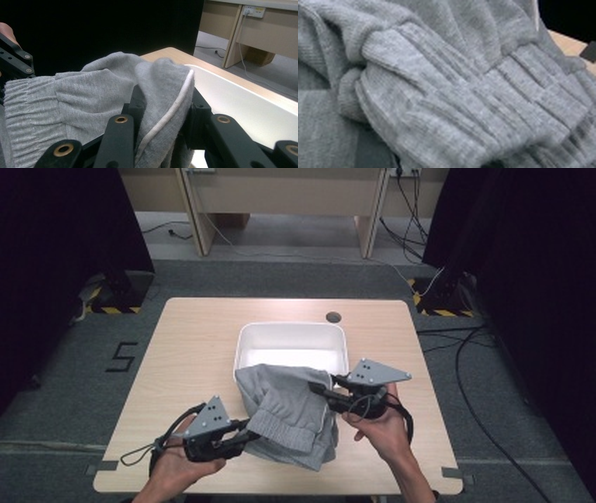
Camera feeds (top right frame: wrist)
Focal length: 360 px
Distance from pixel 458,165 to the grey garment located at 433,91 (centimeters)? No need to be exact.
My estimate is 2 centimeters.

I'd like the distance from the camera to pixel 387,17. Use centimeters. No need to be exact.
11 centimeters.

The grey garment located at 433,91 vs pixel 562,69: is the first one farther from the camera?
no

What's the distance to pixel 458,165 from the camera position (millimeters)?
Around 85 millimeters.

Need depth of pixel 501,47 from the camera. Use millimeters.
152 millimeters, roughly.

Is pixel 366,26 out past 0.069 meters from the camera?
yes

